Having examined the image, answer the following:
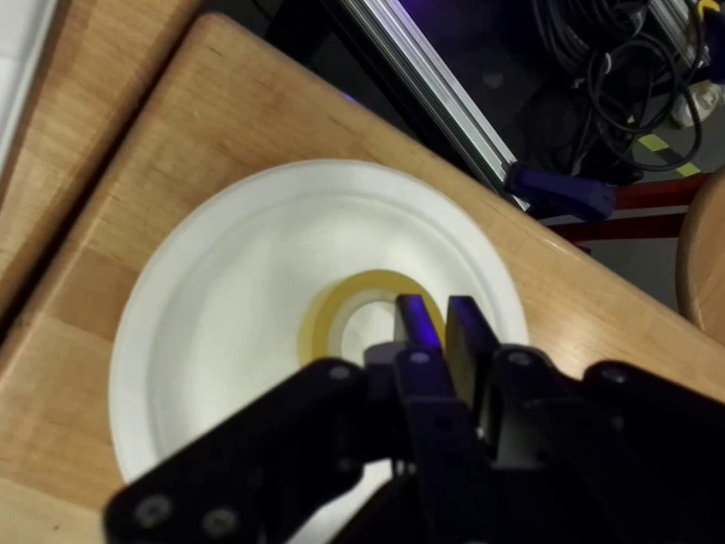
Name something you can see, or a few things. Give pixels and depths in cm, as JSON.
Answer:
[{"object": "white plate", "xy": [232, 317], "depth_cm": 19.0}]

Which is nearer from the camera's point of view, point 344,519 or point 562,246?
point 344,519

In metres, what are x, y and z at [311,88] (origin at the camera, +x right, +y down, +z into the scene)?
(-0.020, -0.072, 0.216)

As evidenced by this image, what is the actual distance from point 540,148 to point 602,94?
8.3 centimetres

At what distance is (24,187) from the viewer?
0.178 meters

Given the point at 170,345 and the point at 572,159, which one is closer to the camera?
the point at 170,345

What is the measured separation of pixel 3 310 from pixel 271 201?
0.317 ft

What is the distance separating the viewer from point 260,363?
196 millimetres

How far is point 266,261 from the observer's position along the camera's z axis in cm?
19.4

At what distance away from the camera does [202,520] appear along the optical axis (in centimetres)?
8.1

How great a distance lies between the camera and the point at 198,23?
20.1 centimetres

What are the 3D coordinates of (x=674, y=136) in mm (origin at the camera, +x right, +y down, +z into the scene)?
(975, -424, 1780)

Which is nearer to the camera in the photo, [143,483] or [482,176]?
[143,483]

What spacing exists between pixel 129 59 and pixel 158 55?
0.011 m

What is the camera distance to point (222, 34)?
0.203 metres

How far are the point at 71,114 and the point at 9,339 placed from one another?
0.078m

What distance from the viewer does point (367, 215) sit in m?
0.203

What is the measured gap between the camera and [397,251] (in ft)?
0.693
